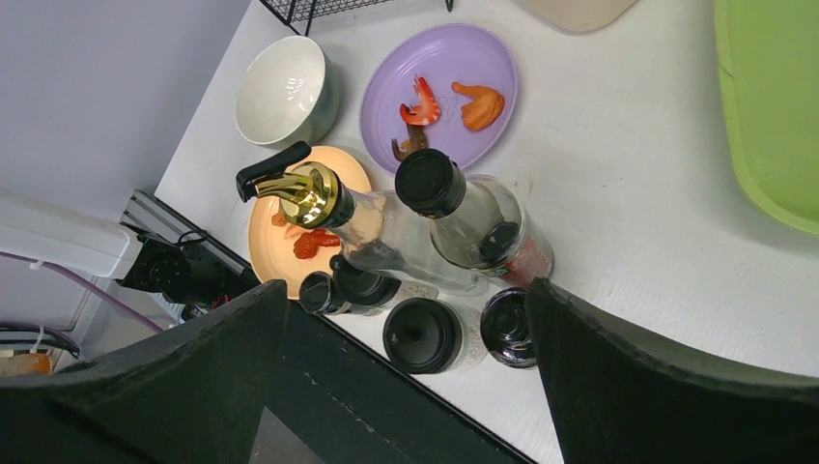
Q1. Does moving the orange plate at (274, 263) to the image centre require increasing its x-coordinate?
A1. Yes.

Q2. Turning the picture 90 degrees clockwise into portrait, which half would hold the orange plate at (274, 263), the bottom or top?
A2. Top.

